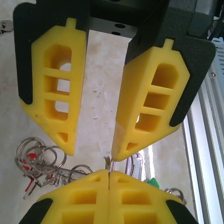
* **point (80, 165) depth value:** 250 mm.
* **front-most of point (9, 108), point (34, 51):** Point (34, 51).
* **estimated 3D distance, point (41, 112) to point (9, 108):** 213 mm.
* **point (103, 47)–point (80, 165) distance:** 211 mm.
